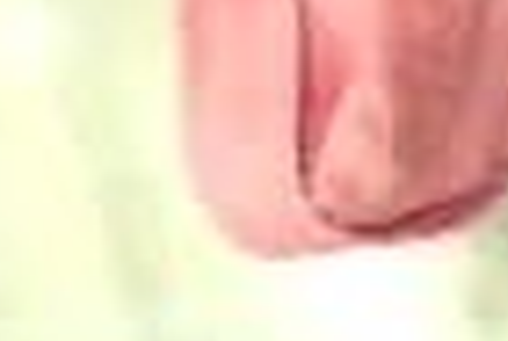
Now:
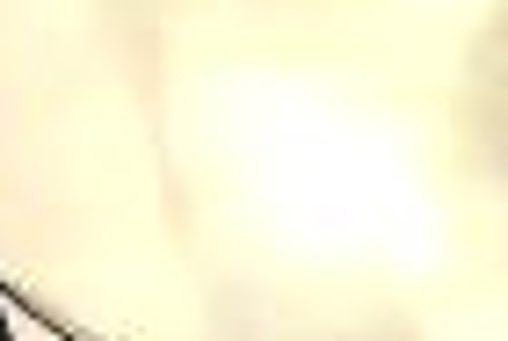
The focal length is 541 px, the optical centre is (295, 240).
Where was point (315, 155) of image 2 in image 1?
out of view
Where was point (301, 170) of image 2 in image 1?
out of view
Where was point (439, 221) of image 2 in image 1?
out of view
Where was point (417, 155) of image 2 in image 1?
out of view
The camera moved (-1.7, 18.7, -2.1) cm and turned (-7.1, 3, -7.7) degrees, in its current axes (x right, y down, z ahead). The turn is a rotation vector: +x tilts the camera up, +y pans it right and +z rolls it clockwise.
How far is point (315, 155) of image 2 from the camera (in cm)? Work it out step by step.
In image 1: out of view, so can't triangulate
Estimated depth ≈ 26.3 cm
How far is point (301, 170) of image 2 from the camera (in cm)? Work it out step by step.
In image 1: out of view, so can't triangulate
Estimated depth ≈ 26.8 cm
